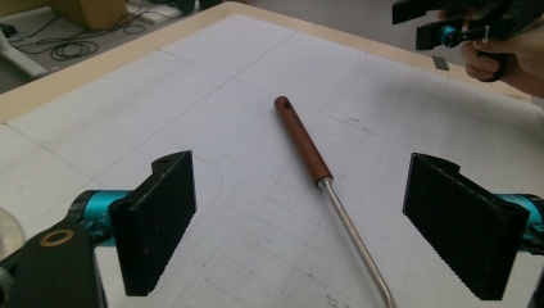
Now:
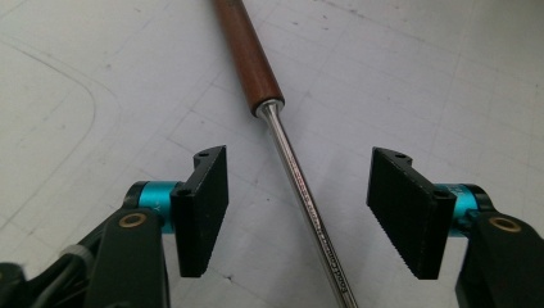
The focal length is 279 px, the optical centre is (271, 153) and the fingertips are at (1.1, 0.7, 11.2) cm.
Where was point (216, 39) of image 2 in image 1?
[285, 142]
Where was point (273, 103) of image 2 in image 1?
[328, 179]
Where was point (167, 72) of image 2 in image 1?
[260, 161]
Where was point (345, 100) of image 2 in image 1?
[366, 180]
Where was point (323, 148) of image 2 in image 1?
[356, 206]
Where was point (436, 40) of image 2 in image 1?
[418, 147]
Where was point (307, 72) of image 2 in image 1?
[341, 163]
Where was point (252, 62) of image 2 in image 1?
[314, 157]
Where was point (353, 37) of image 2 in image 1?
[367, 144]
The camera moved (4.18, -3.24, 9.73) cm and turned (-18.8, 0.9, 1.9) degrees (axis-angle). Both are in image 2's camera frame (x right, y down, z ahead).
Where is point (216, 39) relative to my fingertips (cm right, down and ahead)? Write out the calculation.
In image 1: (285, 142)
Lens distortion: small
Without the rotation = (285, 142) rotated by (18.8, -0.9, -1.9) degrees = (279, 45)
Shift in x = 279 - 216 = 63 px
Pixels from centre = 279 - 271 = 8 px
Depth = (focal length * move right - pixels from centre * move ahead) / shift = (279 * 4.18 - 8 * 9.73) / 63 = (1166.22 - 77.84) / 63 = 1088.38 / 63 = 17.3 cm
Right of the camera = (x - centre x) * depth / focal length = (216 - 271) * 17.3 / 279 = -3.4 cm
Down from the camera = (y - centre y) * depth / focal length = (39 - 153) * 17.3 / 279 = -7.1 cm
From the fingertips = (right, down, depth) - fingertips = (-3.4, -7.1, 17.3) - (1.1, 0.7, 11.2) = (-4.5, -7.8, 6.1) cm
Between the fingers? no
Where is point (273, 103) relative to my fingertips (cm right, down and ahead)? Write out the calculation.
In image 1: (328, 179)
Lens distortion: small
Without the rotation = (328, 179) rotated by (18.8, -0.9, -1.9) degrees = (324, 84)
Shift in x = 324 - 273 = 51 px
Pixels from centre = 324 - 271 = 53 px
Depth = (focal length * move right - pixels from centre * move ahead) / shift = (279 * 4.18 - 53 * 9.73) / 51 = (1166.22 - 515.69) / 51 = 650.53 / 51 = 12.8 cm
Right of the camera = (x - centre x) * depth / focal length = (273 - 271) * 12.8 / 279 = 0.1 cm
Down from the camera = (y - centre y) * depth / focal length = (103 - 153) * 12.8 / 279 = -2.3 cm
From the fingertips = (right, down, depth) - fingertips = (0.1, -2.3, 12.8) - (1.1, 0.7, 11.2) = (-1.0, -3.0, 1.6) cm
Between the fingers? no
